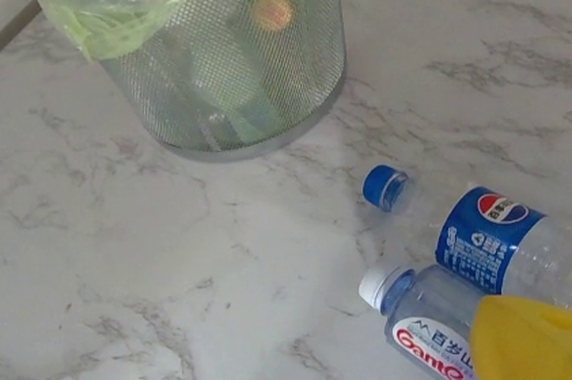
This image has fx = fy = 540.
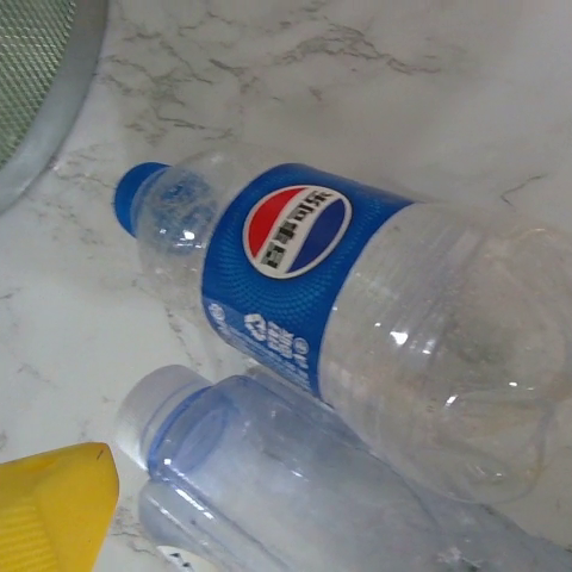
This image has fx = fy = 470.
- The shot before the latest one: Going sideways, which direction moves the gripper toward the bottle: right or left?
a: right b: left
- a
